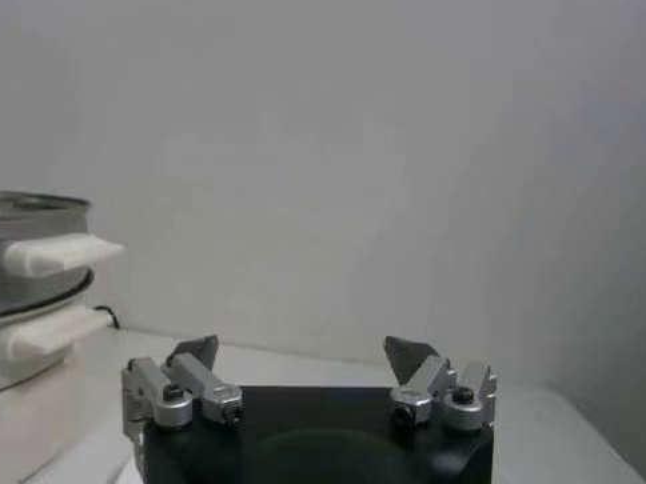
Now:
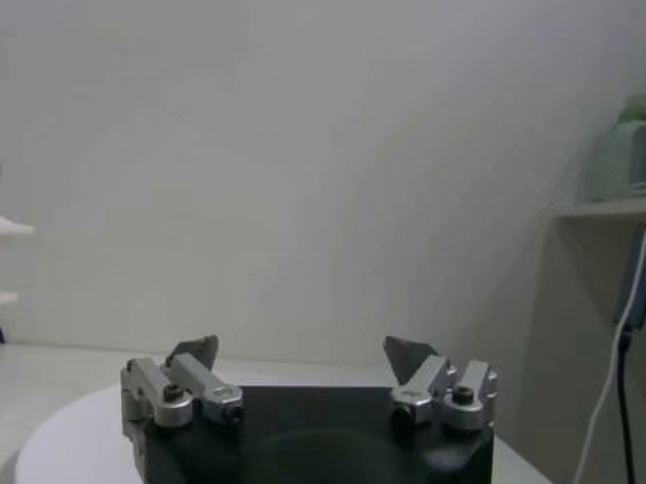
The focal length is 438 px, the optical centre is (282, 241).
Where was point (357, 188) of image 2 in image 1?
[487, 173]
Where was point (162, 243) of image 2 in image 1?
[263, 235]
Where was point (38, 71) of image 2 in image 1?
[139, 59]
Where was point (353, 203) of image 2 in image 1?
[481, 190]
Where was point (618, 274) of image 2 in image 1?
out of view
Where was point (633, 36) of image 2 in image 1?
out of view
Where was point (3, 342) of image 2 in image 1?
[117, 327]
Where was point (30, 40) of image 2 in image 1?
[130, 27]
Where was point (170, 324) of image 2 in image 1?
[272, 320]
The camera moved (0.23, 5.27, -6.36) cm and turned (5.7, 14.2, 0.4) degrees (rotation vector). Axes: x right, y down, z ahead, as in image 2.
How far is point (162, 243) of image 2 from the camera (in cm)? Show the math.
Match in image 1: (263, 235)
Lens distortion: small
Without the rotation = (263, 235) rotated by (-5.7, -14.2, -0.4) degrees = (150, 280)
Disparity in y = 280 − 243 = 37 px
Pixels from centre = 280 − 241 = 39 px
Depth = (focal length × move down − pixels from centre × move ahead) / disparity = (438 × 5.27 − 39 × (-6.36)) / 37 = (2308.26 − (-248.04)) / 37 = 2556.3 / 37 = 69.1 cm
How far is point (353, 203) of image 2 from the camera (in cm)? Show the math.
Match in image 1: (481, 190)
Lens distortion: small
Without the rotation = (481, 190) rotated by (-5.7, -14.2, -0.4) degrees = (360, 235)
Disparity in y = 235 − 203 = 32 px
Pixels from centre = 235 − 241 = -6 px
Depth = (focal length × move down − pixels from centre × move ahead) / disparity = (438 × 5.27 − (-6) × (-6.36)) / 32 = (2308.26 − 38.16) / 32 = 2270.1 / 32 = 70.9 cm
